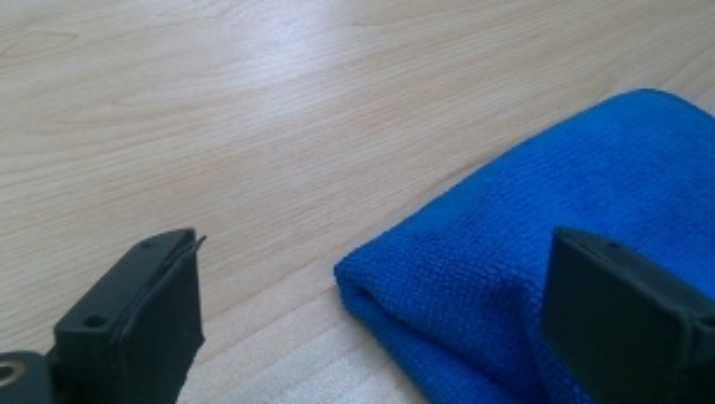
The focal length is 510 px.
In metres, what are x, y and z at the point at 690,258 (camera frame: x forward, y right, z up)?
(0.166, 0.104, -0.018)

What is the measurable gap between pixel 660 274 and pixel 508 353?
0.060 meters

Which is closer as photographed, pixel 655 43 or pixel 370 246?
pixel 370 246

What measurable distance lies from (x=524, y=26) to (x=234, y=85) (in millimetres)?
152

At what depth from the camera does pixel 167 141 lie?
0.608 ft

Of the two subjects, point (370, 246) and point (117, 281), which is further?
point (370, 246)

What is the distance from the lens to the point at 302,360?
141mm

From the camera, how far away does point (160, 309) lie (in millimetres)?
75

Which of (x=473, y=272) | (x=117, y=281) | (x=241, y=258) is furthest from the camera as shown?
(x=241, y=258)

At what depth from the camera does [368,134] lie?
0.203m

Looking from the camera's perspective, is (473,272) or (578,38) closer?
(473,272)

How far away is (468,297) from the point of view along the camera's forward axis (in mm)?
135

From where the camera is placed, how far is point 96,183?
169 millimetres

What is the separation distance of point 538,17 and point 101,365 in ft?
0.899

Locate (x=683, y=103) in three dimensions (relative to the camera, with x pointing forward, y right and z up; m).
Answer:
(0.202, 0.122, 0.036)

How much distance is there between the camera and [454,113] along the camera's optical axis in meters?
0.218

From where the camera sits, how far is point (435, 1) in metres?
0.273

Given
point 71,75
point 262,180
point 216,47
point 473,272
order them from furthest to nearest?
point 216,47
point 71,75
point 262,180
point 473,272

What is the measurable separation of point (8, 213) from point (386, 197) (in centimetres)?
12.7

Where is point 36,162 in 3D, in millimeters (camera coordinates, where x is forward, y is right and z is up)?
(171, -114, 14)

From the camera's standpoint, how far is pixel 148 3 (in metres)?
0.239

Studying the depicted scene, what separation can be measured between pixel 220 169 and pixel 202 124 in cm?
2.4
